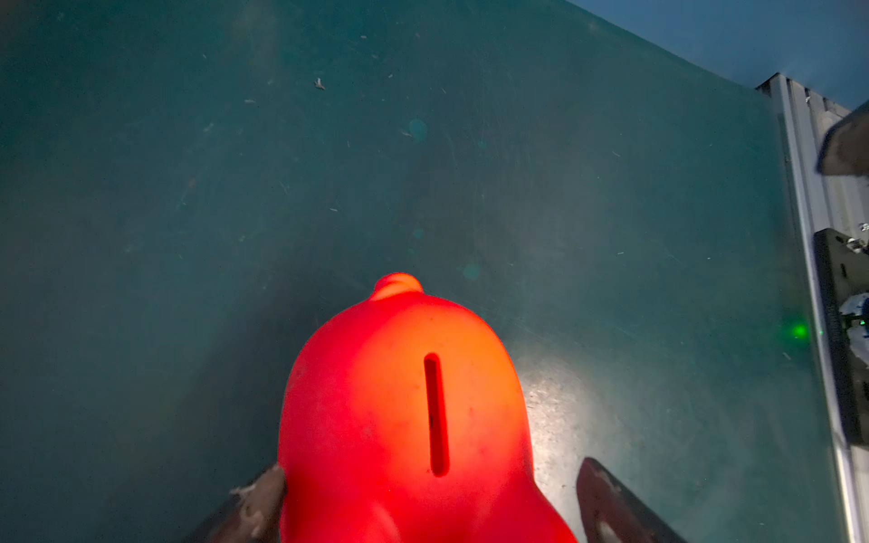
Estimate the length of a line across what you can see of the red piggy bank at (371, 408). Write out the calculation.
Physical size ≈ 8.0 cm
Edge pixels: (283, 408), (524, 408)
Size in pixels = 524 - 283 = 241 px
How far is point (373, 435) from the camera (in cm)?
8.5
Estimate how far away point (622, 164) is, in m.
0.253
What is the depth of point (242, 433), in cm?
15.7
